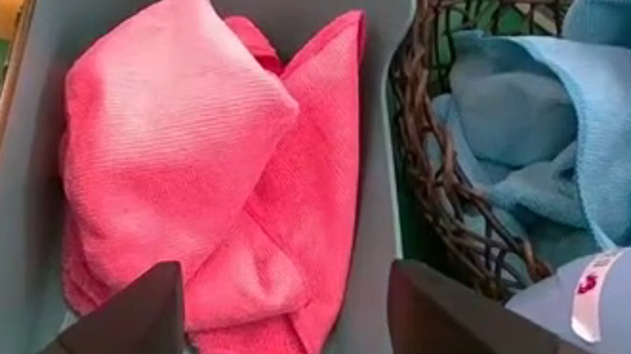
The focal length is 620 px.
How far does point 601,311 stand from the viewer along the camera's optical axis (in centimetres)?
18.9

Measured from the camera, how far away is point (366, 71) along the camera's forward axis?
1.164ft

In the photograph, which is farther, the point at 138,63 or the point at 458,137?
the point at 458,137

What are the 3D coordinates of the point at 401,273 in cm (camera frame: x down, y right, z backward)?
(1.6, 1.4, -10.3)

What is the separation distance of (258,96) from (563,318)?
0.456 ft

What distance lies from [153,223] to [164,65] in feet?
0.232

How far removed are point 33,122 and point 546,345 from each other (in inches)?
9.41

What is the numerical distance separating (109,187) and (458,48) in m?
0.277

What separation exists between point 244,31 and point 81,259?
0.536 feet

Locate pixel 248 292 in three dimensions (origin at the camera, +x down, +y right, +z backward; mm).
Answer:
(56, -33, -297)

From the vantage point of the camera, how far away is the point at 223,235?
0.972 ft

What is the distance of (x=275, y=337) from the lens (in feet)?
1.060

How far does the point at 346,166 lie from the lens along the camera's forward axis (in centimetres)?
33.5

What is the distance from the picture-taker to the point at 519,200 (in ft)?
1.120

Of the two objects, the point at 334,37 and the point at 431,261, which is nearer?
the point at 334,37

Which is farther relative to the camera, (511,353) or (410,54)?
(410,54)

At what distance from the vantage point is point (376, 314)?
309 millimetres

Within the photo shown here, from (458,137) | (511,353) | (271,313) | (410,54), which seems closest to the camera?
(511,353)

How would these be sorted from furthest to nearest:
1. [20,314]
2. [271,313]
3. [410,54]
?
[410,54] → [271,313] → [20,314]

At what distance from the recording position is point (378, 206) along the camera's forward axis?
0.328 metres

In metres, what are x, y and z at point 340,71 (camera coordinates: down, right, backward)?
(-0.055, 0.012, -0.330)

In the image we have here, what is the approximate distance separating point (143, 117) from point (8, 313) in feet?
0.328

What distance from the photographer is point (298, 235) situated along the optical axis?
1.107 ft
